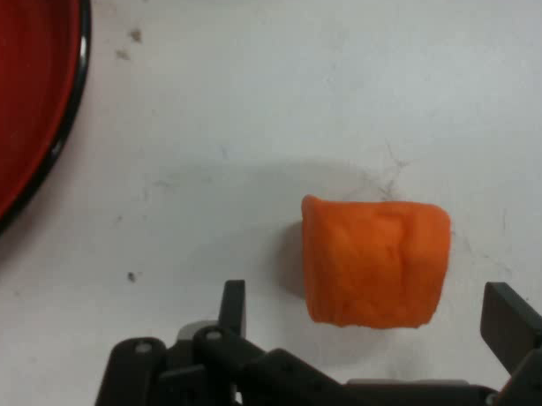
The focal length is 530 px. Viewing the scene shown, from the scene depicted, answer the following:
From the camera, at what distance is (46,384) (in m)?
0.243

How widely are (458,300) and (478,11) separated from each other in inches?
5.52

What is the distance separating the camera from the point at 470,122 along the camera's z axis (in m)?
0.256

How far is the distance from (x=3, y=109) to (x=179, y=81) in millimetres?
84

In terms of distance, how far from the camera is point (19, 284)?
0.815ft

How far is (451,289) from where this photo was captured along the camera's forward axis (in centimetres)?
24.6

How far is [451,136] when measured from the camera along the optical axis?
0.255 m

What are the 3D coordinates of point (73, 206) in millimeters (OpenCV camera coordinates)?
(-93, 1, 253)

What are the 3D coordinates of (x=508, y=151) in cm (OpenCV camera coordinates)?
(11.2, -2.4, 25.4)

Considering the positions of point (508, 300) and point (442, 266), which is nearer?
point (508, 300)

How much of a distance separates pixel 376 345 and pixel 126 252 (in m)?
0.122

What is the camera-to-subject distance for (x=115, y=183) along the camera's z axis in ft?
0.833

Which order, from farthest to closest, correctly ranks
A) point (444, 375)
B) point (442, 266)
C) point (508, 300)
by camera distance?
point (444, 375), point (442, 266), point (508, 300)

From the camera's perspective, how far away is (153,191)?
253 mm

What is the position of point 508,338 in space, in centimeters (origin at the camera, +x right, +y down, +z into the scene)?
(6.7, 3.9, 15.3)

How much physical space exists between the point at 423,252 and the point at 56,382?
6.74 inches

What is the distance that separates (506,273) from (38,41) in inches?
9.68

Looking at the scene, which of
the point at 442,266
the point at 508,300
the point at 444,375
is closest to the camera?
the point at 508,300

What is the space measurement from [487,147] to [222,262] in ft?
0.447

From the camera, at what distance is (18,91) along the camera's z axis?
0.257 meters

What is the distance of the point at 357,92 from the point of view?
0.258m

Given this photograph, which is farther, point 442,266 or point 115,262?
point 115,262

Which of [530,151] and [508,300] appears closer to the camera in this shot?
[508,300]
